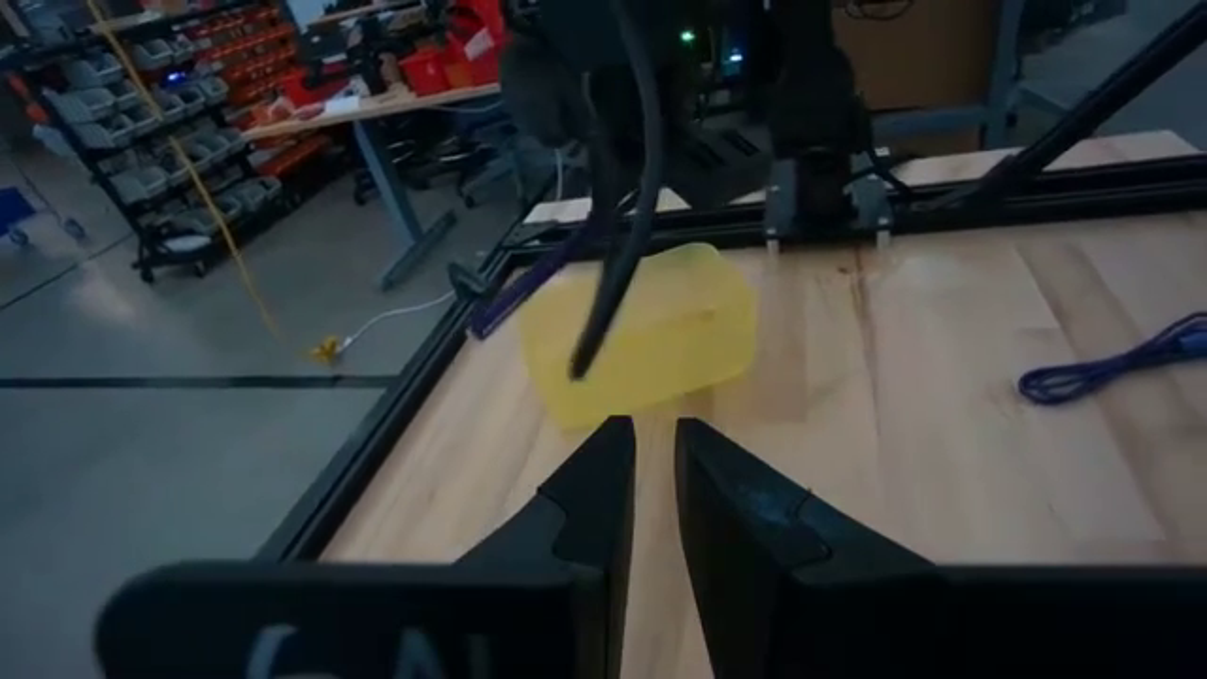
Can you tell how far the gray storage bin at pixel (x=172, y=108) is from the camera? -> I'd estimate 3477 mm.
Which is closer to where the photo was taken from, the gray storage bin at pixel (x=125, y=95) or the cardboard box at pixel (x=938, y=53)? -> That's the cardboard box.
